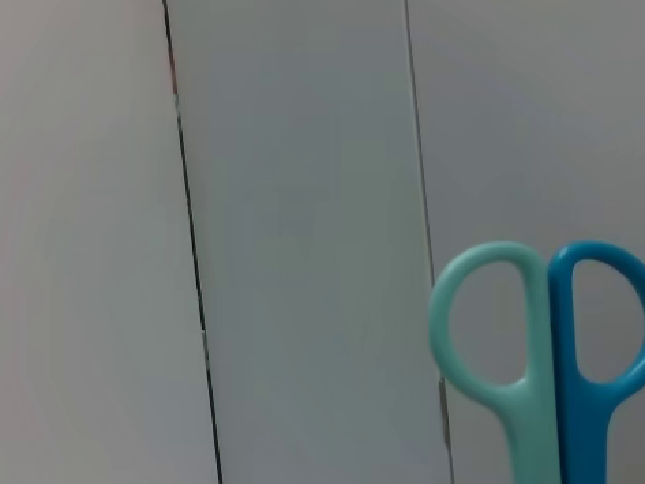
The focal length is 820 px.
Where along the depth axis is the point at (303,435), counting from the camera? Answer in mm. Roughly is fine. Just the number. 748
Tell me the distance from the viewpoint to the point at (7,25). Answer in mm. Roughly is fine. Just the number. 823
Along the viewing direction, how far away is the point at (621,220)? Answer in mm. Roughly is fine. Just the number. 428
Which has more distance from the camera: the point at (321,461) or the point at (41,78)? point at (41,78)
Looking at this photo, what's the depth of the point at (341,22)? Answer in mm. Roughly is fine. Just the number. 626
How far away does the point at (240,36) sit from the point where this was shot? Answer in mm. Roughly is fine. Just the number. 768
